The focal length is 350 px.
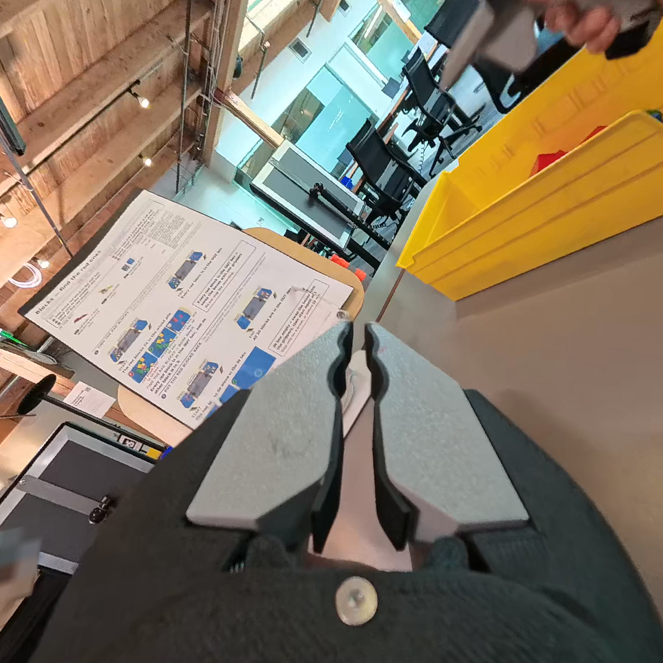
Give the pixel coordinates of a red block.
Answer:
(550, 158)

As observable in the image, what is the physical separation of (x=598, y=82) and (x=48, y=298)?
810 mm

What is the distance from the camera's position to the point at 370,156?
312.0cm

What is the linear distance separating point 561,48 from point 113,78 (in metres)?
4.365

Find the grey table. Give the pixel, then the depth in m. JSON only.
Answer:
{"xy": [621, 390], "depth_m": 0.227}

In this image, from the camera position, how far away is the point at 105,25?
3925 millimetres

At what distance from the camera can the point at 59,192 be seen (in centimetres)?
480.6

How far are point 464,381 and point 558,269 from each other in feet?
0.502

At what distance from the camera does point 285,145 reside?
3.699ft

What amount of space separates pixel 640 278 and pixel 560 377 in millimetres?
102

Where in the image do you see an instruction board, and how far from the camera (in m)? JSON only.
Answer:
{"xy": [168, 300], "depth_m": 0.556}

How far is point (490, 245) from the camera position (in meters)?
0.383

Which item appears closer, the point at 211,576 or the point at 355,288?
the point at 211,576

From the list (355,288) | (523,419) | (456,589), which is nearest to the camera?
(456,589)

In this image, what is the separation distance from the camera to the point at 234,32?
4983mm

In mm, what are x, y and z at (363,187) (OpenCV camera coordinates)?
(341, -1351, 3449)

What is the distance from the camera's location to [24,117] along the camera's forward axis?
3.751 m

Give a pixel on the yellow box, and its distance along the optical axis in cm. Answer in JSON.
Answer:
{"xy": [554, 218], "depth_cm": 32.6}

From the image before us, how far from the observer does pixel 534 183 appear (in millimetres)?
306

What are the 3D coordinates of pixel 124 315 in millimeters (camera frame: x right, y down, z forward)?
(-304, -20, 560)
